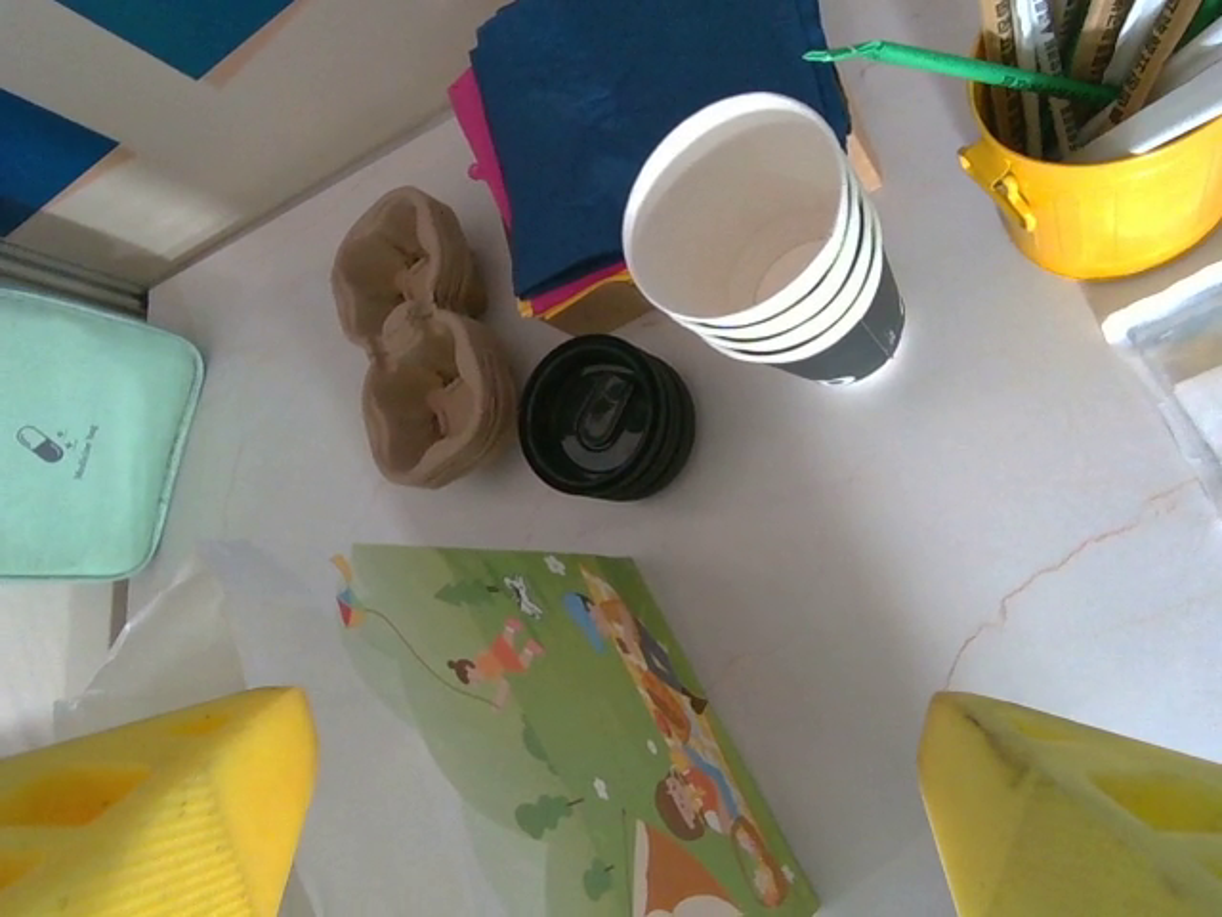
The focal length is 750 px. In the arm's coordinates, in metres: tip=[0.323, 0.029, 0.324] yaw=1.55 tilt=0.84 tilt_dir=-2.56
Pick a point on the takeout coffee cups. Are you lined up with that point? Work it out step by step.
Takeout coffee cups: pixel (764, 241)
Spot straight below the gripper: (966, 638)
Offset right in the image ≈ -0.064 m
Offset up in the image ≈ 0.186 m
Image right, in the arm's axes = (cos(yaw), sin(yaw)) = (cos(1.55), sin(1.55)) = (0.021, 1.000)
Image up, in the arm's axes = (-sin(yaw), cos(yaw)) = (-1.000, 0.021)
Move = offset right * image right + offset up * image up = -0.064 * (0.021, 1.000) + 0.186 * (-1.000, 0.021) = (-0.187, -0.060) m
Target = tip + move = (0.323, 0.029) + (-0.187, -0.060) = (0.136, -0.031) m
Length of the move = sqrt((-0.187)^2 + (-0.060)^2) = 0.196 m
Lined up (within 0.02 m)? 0.196 >= 0.02, so no
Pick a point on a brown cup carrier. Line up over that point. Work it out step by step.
Brown cup carrier: pixel (419, 363)
Spot straight below the gripper: (966, 638)
Offset right in the image ≈ -0.320 m
Offset up in the image ≈ 0.174 m
Image right, in the arm's axes = (cos(yaw), sin(yaw)) = (cos(1.55), sin(1.55)) = (0.021, 1.000)
Image up, in the arm's axes = (-sin(yaw), cos(yaw)) = (-1.000, 0.021)
Move = offset right * image right + offset up * image up = -0.320 * (0.021, 1.000) + 0.174 * (-1.000, 0.021) = (-0.181, -0.316) m
Target = tip + move = (0.323, 0.029) + (-0.181, -0.316) = (0.142, -0.287) m
Length of the move = sqrt((-0.181)^2 + (-0.316)^2) = 0.364 m
Already lined up (within 0.02 m)? 0.364 >= 0.02, so no
